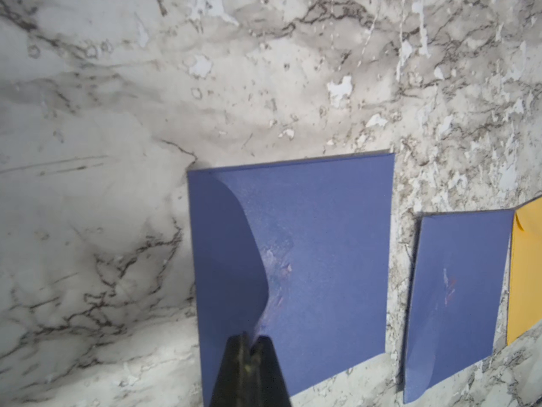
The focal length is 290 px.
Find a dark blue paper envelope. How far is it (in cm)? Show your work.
Location: (292, 224)
Edges: (290, 162), (306, 388)
Size in the image = √((306 - 290)² + (388 - 162)²) = 227 px
Physical size ≈ 10.9 cm
Depth = focal length × physical size / size in the image = 290 × 10.9 / 227 = 13.9 cm
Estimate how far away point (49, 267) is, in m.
0.095
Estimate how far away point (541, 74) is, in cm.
20.9
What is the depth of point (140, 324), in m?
0.109
